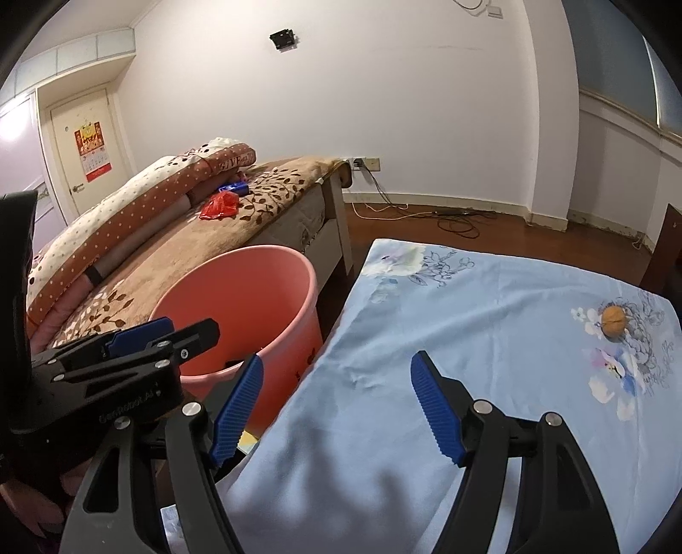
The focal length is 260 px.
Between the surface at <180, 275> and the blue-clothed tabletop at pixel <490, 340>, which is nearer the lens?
blue-clothed tabletop at pixel <490, 340>
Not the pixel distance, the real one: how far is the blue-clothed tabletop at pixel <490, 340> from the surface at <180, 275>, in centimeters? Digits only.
46.2
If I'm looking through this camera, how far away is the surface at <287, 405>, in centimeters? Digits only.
19.9
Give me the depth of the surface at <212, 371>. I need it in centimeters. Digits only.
37.4
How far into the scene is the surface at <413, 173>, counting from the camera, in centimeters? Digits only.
149.2
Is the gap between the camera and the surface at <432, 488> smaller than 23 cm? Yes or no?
Yes.
